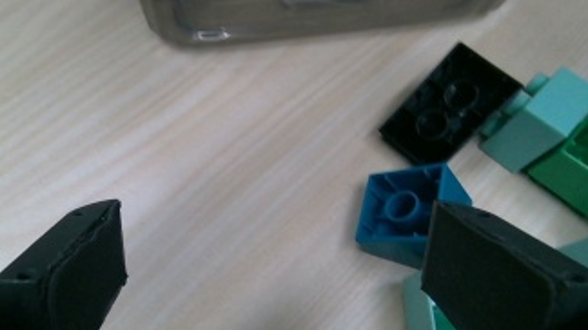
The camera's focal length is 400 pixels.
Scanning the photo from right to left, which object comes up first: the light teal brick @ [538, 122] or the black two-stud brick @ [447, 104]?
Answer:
The light teal brick
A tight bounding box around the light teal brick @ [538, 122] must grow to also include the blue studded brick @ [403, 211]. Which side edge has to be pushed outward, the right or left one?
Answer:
Left
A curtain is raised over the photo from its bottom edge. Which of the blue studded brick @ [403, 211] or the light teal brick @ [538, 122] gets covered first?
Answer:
The blue studded brick
